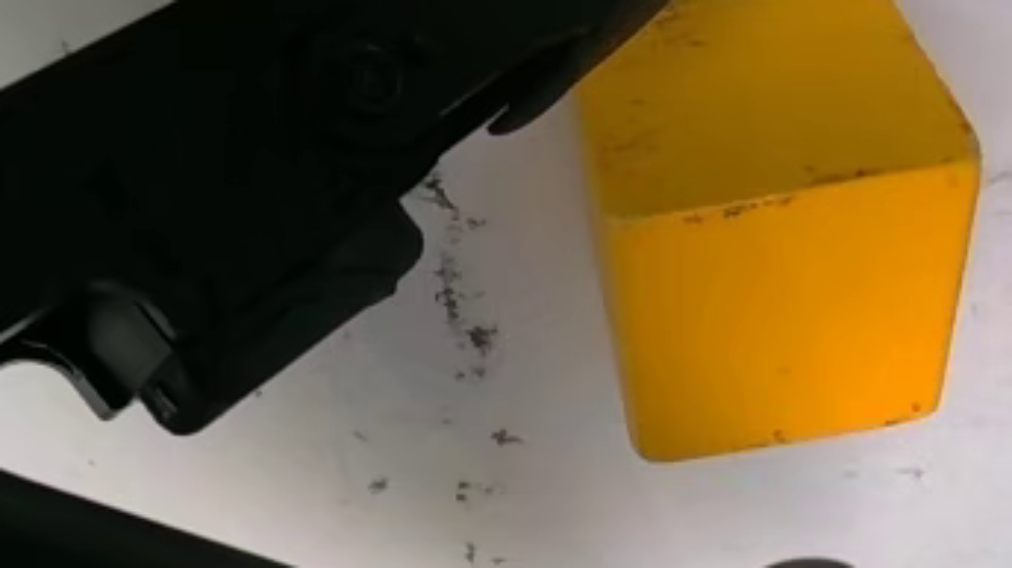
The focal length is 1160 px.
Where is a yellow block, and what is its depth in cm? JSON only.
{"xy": [781, 142], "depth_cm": 14.4}
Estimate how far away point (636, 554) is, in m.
0.281
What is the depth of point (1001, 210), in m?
0.208
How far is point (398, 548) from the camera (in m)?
0.269
